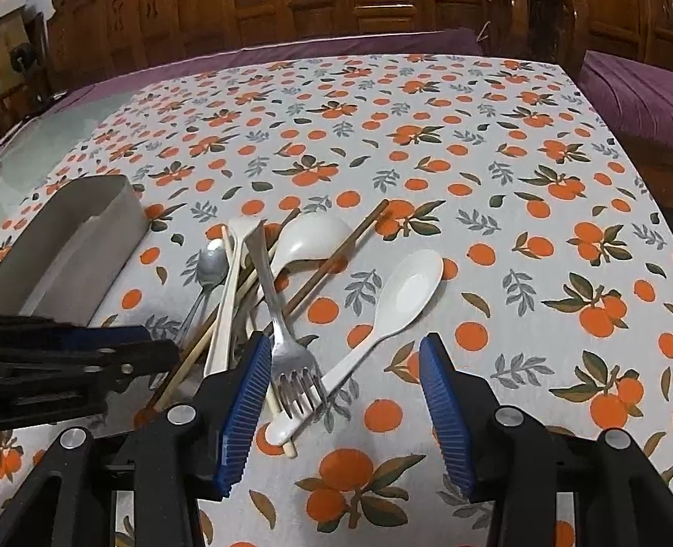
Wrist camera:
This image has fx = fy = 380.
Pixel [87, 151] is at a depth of 52.2 cm.
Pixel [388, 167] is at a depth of 35.2 cm.
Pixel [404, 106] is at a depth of 43.7 cm.
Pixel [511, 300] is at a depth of 23.7 cm.
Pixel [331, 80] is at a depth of 52.9 cm.
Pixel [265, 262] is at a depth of 26.7 cm.
